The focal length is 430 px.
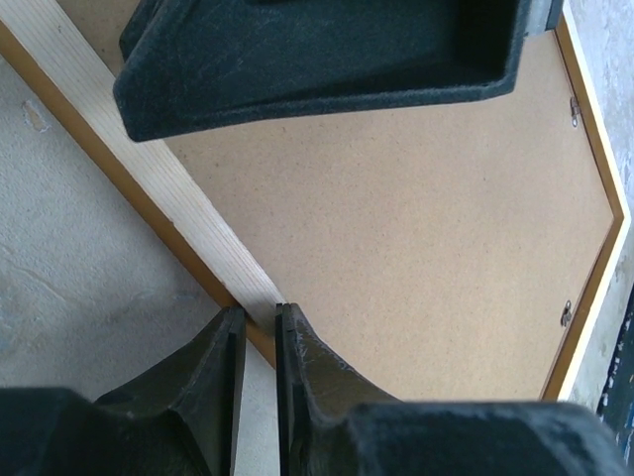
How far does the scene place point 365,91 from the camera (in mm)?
88

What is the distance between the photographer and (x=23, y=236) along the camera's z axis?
0.12 metres

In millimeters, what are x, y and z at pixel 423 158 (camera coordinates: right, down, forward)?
(54, -41, 224)

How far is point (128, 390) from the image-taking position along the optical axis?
74mm

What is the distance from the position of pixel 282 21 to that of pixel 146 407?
0.07m

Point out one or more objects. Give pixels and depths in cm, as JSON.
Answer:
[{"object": "pale wooden rail", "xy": [150, 174], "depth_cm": 12.3}]

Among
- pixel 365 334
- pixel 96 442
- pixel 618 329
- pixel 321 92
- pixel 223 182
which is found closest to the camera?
pixel 96 442

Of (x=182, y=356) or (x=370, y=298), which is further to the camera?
(x=370, y=298)

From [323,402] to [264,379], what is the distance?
0.348ft

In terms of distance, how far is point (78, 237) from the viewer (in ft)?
0.41

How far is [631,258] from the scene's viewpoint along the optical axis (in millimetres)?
472

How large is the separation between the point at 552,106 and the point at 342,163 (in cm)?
22.1

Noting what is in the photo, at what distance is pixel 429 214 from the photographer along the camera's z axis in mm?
226

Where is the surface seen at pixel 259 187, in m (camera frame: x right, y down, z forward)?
(-0.022, -0.019, 0.160)

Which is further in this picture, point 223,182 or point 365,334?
point 365,334

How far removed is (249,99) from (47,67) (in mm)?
63

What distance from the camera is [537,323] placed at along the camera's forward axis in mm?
307

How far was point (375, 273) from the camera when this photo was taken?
199 millimetres
